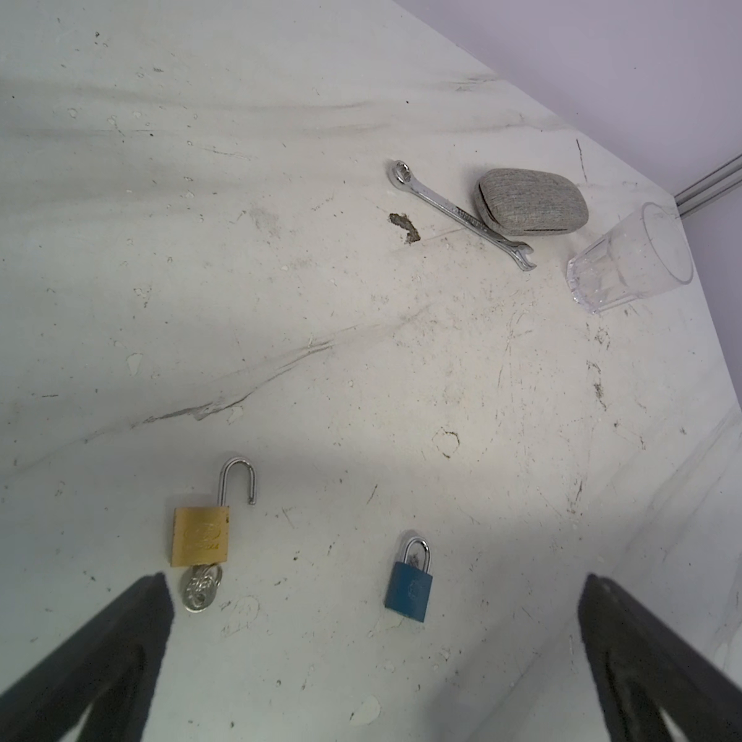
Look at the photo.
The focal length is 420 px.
If a cloth were dragged sideways across the view toward the right, which would be the final one it met, the silver key located at (201, 588) or the blue padlock located at (410, 589)?
Options: the blue padlock | the silver key
-> the blue padlock
Which side of the blue padlock located at (410, 589), left or right in the camera view, faces away from the brass padlock located at (200, 537)?
Options: left | right
-> right
If the silver key located at (201, 588) were pushed a little toward the right edge of the frame, would it get farther from the centre?
Options: yes | no
-> no
If a hand at the photo's centre retreats from the brass padlock located at (200, 537), does it go right or left?
Options: right | left
-> right
If you stood in front of the camera looking at it, would the grey oval case located at (533, 200) be on your right?
Options: no | yes
-> no
